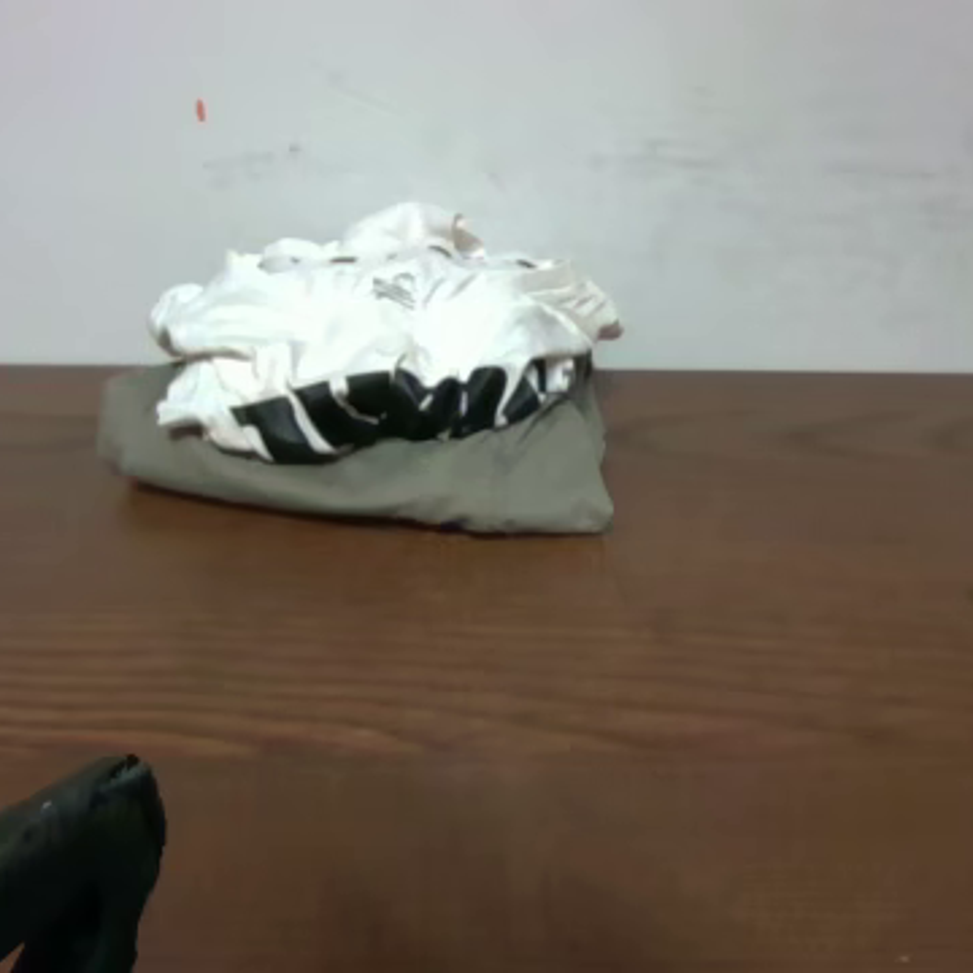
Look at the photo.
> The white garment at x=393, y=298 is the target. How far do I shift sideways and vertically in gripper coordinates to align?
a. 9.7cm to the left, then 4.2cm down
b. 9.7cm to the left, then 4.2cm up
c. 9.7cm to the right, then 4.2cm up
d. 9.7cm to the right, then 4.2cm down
a.
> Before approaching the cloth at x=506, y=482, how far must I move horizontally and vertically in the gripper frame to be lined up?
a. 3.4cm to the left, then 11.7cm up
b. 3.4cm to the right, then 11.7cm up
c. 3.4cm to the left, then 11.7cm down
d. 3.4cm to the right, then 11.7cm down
c.
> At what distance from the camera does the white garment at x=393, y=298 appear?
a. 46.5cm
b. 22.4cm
a.
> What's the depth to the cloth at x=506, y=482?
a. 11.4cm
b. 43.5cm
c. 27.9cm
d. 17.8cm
b.
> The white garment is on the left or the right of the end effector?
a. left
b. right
a.
